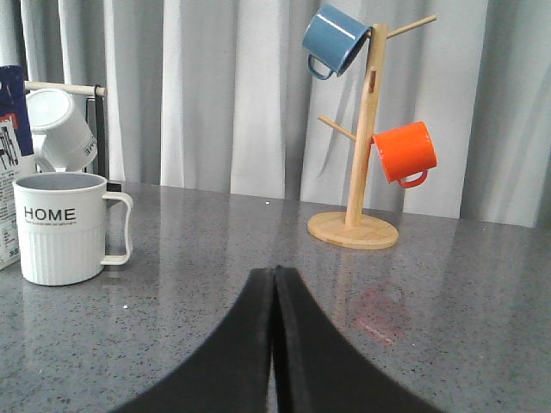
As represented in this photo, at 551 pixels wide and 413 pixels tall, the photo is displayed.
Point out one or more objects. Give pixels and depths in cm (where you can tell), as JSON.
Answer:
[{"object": "cup", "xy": [59, 227], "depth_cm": 39.6}, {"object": "milk", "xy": [8, 154]}]

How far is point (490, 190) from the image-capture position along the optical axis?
732mm

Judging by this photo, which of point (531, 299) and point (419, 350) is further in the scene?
point (531, 299)

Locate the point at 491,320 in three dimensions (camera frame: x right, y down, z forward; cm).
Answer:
(21.3, 12.1, 41.7)

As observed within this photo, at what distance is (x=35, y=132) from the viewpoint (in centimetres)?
56.3

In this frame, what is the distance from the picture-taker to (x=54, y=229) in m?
0.395

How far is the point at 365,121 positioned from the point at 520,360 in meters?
0.338

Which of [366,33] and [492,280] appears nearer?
[492,280]

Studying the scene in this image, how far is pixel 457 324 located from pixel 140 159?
642 millimetres

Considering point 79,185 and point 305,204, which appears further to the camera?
point 305,204

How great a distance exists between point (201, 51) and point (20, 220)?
0.463 meters

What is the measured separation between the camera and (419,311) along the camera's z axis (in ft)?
1.391

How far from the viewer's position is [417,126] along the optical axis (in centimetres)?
57.5

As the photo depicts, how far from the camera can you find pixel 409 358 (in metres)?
0.348

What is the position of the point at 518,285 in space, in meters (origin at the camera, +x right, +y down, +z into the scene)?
(0.287, 0.104, 0.500)

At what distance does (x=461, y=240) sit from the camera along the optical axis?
25.00 inches

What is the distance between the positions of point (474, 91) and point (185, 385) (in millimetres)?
721

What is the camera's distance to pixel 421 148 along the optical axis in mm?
558
